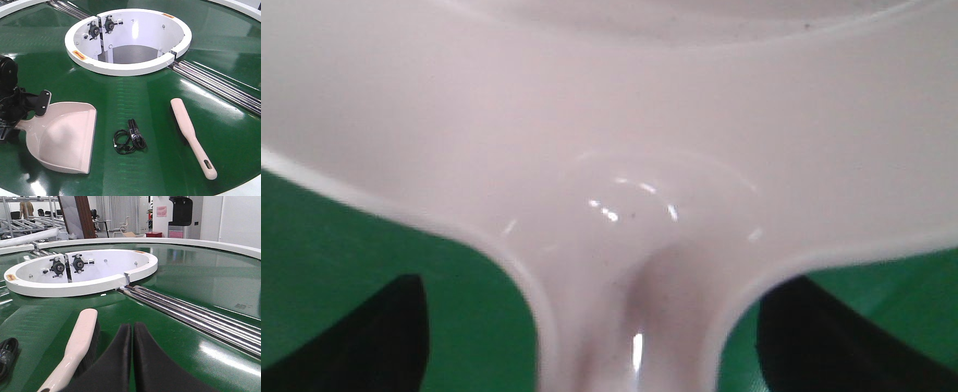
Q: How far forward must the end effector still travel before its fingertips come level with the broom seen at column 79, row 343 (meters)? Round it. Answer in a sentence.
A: It's 0.12 metres.
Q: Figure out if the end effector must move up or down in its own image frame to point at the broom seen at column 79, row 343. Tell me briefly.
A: Looks like down.
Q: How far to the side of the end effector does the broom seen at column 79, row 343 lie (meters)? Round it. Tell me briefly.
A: Best guess: 0.07 metres to the left.
